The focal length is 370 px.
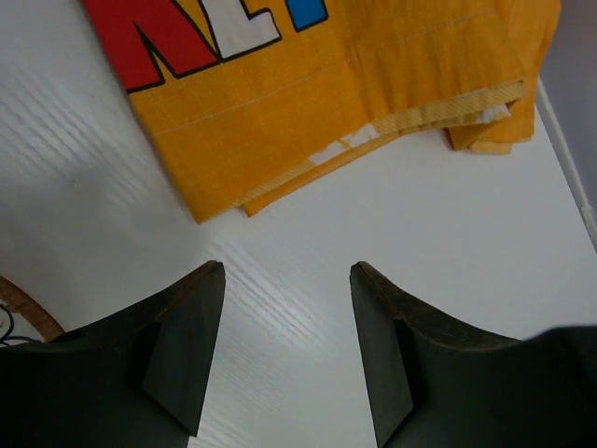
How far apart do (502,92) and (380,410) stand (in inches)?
8.53

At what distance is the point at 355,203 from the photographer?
0.868 ft

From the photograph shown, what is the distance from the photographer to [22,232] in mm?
165

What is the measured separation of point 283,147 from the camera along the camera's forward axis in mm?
218

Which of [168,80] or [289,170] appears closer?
[168,80]

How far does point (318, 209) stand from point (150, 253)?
0.110 metres

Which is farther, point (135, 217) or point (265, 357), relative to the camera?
point (265, 357)

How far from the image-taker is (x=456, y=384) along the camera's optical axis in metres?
0.052

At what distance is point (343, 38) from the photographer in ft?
0.751

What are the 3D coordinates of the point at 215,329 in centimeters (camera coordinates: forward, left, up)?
(13.7, 3.2, -3.7)

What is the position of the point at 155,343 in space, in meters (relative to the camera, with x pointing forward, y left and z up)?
(0.082, 0.033, -0.026)

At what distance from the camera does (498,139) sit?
1.084 feet

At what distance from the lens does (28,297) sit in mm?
168

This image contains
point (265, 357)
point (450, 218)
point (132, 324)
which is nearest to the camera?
point (132, 324)

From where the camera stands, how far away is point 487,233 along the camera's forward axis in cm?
35.2

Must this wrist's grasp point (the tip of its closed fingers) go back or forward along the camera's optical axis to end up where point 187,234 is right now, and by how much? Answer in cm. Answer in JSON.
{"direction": "forward", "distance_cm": 5.5}

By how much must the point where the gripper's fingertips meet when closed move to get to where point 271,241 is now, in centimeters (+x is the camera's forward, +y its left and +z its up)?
(8.2, 1.3, 0.9)

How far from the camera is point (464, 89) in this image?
0.754 feet

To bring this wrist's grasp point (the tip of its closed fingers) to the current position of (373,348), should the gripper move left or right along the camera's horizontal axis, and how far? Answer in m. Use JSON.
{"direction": "right", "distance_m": 0.028}

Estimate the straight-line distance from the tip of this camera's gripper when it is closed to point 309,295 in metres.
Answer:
0.105

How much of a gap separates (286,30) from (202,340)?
0.587ft

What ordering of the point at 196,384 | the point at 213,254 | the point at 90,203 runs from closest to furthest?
1. the point at 196,384
2. the point at 90,203
3. the point at 213,254

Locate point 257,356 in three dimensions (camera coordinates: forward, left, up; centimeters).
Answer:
(23.3, 2.8, -8.1)

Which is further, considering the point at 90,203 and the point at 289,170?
the point at 289,170

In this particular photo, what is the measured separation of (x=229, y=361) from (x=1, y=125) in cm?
16.7

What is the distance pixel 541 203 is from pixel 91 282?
1.434 feet

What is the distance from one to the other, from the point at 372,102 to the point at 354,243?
98 mm
